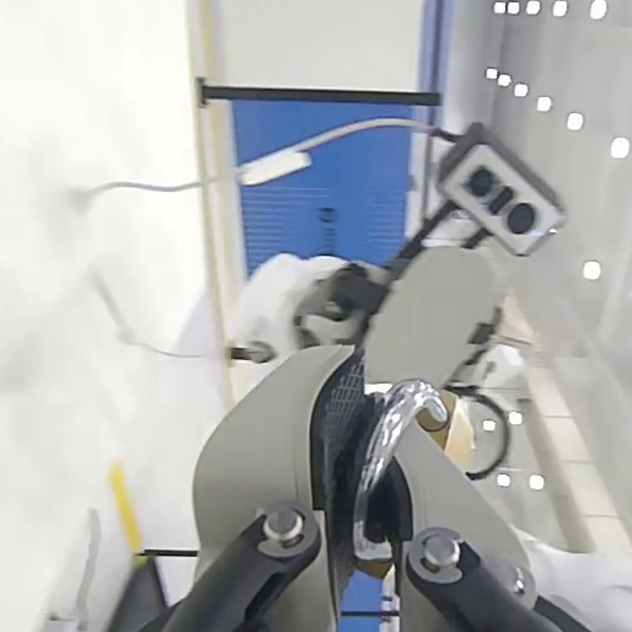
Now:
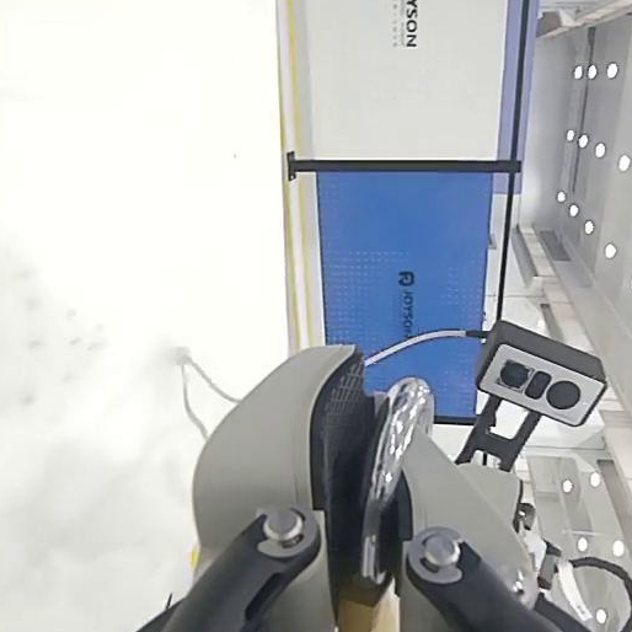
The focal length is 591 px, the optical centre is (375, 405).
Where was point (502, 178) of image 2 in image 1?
[422, 112]
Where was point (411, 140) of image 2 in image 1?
[330, 70]
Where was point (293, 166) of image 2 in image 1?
[204, 92]
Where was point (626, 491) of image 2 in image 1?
[543, 427]
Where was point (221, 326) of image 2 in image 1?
[138, 230]
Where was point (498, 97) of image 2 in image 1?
[419, 27]
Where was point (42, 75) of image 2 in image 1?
out of view
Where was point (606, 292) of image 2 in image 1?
hidden
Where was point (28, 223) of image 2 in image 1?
out of view
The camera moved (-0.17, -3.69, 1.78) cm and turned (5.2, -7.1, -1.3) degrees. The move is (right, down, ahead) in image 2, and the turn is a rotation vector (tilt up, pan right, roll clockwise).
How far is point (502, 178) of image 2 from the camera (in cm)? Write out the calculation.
Same point in image 1: (422, 112)
Lens distortion: small
Without the rotation = (422, 112) rotated by (-5.2, 7.1, 1.3) degrees = (499, 174)
Shift in y = 174 - 178 = -4 px, too small to triangulate
Estimated depth ≈ 295.7 cm
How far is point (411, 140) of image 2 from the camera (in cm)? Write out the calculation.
Same point in image 1: (330, 70)
Lens distortion: small
Without the rotation = (330, 70) rotated by (-5.2, 7.1, 1.3) degrees = (410, 138)
Shift in y = 138 - 140 = -2 px, too small to triangulate
Estimated depth ≈ 285.4 cm
